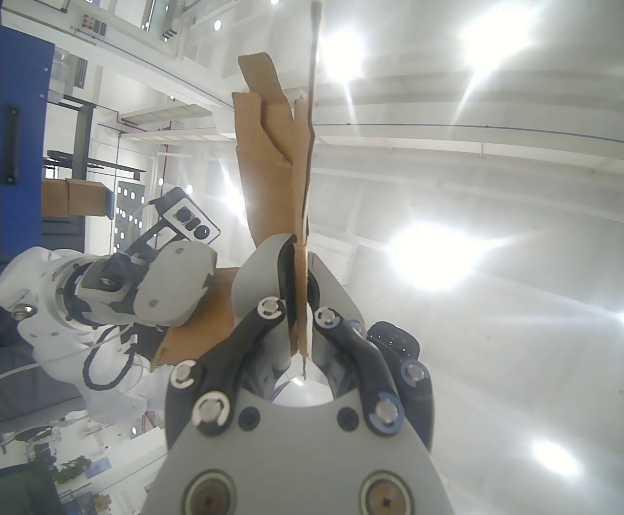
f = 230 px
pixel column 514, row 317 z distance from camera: 379cm.
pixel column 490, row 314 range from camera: 408cm.
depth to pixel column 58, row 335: 22cm.
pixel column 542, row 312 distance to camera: 344cm.
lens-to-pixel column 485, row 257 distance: 430cm.
